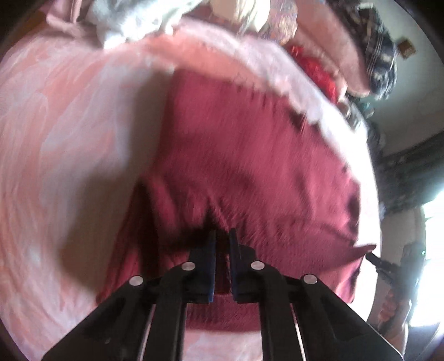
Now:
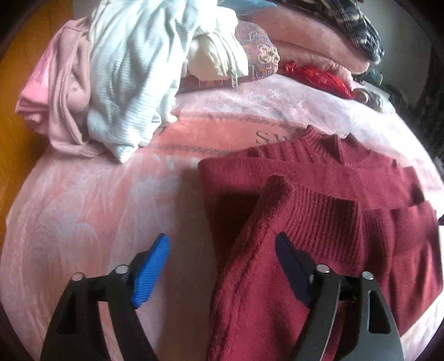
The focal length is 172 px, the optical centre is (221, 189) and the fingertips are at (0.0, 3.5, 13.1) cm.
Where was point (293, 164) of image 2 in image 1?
[258, 109]
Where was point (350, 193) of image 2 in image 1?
[298, 160]
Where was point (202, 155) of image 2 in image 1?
[181, 67]
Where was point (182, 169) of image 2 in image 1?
[157, 69]
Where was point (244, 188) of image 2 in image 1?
[208, 101]
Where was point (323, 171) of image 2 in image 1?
[282, 129]
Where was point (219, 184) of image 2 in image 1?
[188, 90]
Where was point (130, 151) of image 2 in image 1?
[117, 40]
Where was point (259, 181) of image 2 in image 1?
[223, 103]
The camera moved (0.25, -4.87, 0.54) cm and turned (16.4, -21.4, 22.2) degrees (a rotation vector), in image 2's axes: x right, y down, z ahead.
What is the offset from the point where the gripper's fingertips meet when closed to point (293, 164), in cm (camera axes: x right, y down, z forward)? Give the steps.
Same point in image 1: (258, 109)
Lens distortion: too large to triangulate
Depth ~ 22.3 cm
Right of the camera ~ 10.1 cm
Down from the camera ~ -3.4 cm
Offset = (right, down, depth) - fingertips = (10.1, -3.4, 22.3) - (0.0, 3.5, 13.1) = (10.1, -6.9, 9.2) cm
Would closing now pinch that exact spot? no
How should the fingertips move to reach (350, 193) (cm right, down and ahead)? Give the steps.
Same point in image 1: (298, 160)
Lens distortion: too large to triangulate
Depth ~ 19.5 cm
Right of the camera ~ 18.6 cm
Down from the camera ~ 0.7 cm
Offset = (right, down, depth) - fingertips = (18.6, 0.7, 19.5) - (0.0, 3.5, 13.1) = (18.6, -2.8, 6.4) cm
Would closing now pinch that exact spot? no
